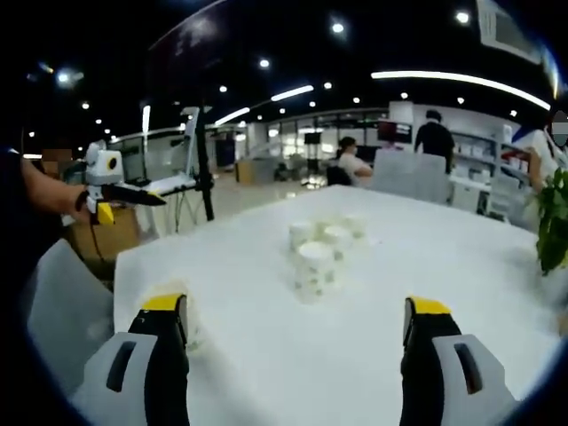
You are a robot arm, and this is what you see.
Question: distance camera the spot at 155,150
Measure in centimetres. Tell me briefly.
Answer: The camera is 460.8 cm from the spot at 155,150.

Question: Distance of the spot at 312,363 from the lens, in centimetres? Tell me briefly.
Answer: About 17.0 cm from the camera.

Question: What is the depth value of the spot at 152,176, in centimetres? Tell me briefly.
Answer: It's roughly 468.3 cm from the lens.

